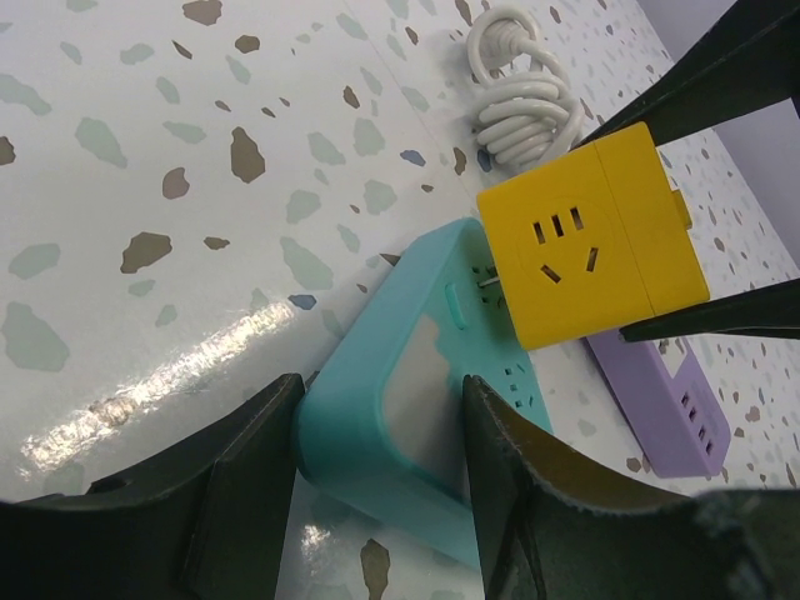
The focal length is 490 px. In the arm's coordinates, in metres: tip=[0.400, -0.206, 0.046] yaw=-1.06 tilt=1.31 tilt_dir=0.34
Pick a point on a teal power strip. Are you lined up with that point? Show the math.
Teal power strip: pixel (379, 438)
Spot straight below the gripper: (381, 384)
Offset right in the picture ≈ -0.014 m
Offset up in the picture ≈ -0.021 m
Picture right, in the arm's axes = (cos(yaw), sin(yaw)) = (cos(-1.06), sin(-1.06)) = (0.489, -0.872)
Picture up, in the arm's axes = (-sin(yaw), cos(yaw)) = (0.872, 0.489)
Move = offset right × picture right + offset up × picture up = -0.014 × (0.489, -0.872) + (-0.021) × (0.872, 0.489) = (-0.025, 0.002) m
Target = tip + move = (0.400, -0.206) + (-0.025, 0.002) = (0.375, -0.204) m
Length of the move = √((-0.025)² + 0.002²) = 0.025 m
Lined up (within 0.02 m)? 0.025 ≥ 0.02, so no
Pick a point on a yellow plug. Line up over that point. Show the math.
Yellow plug: pixel (593, 250)
Spot straight below the gripper: (381, 384)
Offset right in the picture ≈ 0.048 m
Offset up in the picture ≈ 0.038 m
Picture right, in the arm's axes = (cos(yaw), sin(yaw)) = (cos(-1.06), sin(-1.06)) = (0.489, -0.872)
Picture up, in the arm's axes = (-sin(yaw), cos(yaw)) = (0.872, 0.489)
Move = offset right × picture right + offset up × picture up = 0.048 × (0.489, -0.872) + 0.038 × (0.872, 0.489) = (0.057, -0.023) m
Target = tip + move = (0.400, -0.206) + (0.057, -0.023) = (0.457, -0.229) m
Length of the move = √(0.057² + (-0.023)²) = 0.061 m
Lined up already (within 0.02 m)? 0.061 ≥ 0.02, so no
